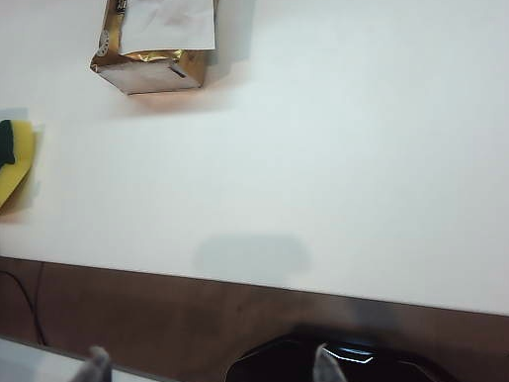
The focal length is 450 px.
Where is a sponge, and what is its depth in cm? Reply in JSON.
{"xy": [8, 141], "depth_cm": 51.5}
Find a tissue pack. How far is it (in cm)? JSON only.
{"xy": [139, 71], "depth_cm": 41.6}
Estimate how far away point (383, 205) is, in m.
0.32
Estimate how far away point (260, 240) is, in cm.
36.0
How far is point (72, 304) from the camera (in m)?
1.46
